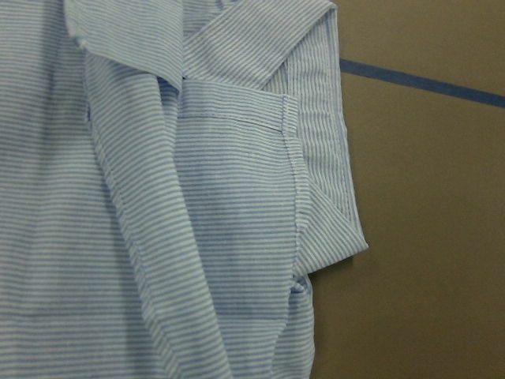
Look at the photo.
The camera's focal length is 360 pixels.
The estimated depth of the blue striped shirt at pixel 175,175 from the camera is 172 millimetres.
